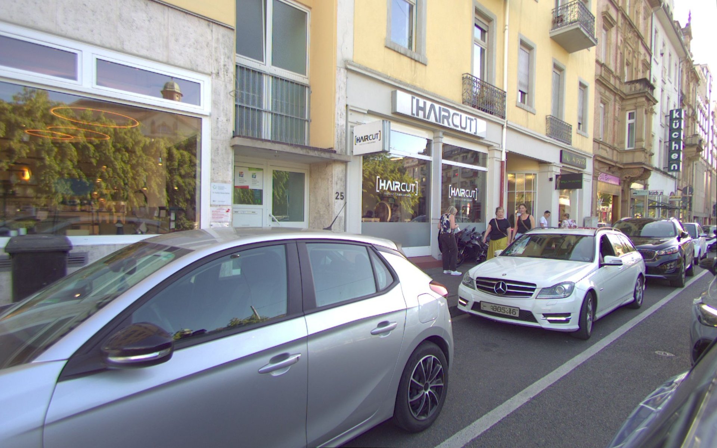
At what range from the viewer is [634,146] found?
818 inches

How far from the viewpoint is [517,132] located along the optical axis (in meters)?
12.8

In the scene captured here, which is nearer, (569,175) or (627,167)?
(569,175)

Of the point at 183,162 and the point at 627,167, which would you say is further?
the point at 627,167

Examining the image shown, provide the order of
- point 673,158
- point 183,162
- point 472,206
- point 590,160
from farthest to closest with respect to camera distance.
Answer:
point 673,158 > point 590,160 > point 472,206 > point 183,162

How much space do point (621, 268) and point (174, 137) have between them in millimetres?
8515

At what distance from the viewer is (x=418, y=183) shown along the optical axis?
32.0ft

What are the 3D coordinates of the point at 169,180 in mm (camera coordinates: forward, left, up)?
(8035, 3987, 821)

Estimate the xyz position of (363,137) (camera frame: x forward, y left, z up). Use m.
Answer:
(7.77, -0.20, 1.66)

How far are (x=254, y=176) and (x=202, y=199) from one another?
163 centimetres

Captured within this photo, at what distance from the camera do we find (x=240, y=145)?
6388 millimetres

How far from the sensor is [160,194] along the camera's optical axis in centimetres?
865

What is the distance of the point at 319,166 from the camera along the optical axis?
8.05 metres

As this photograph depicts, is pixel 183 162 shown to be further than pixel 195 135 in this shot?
Yes

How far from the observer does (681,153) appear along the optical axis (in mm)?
28695

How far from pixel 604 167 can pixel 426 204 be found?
14059 mm

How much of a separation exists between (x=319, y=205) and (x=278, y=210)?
185cm

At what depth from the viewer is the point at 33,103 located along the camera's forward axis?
760 centimetres

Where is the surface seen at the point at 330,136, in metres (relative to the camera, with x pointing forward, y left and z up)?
(7.77, 0.49, 1.67)

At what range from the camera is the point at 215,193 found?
612 cm

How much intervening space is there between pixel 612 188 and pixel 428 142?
49.8 ft

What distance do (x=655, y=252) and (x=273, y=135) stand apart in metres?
9.25

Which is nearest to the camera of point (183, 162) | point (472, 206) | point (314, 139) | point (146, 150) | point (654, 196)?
point (183, 162)
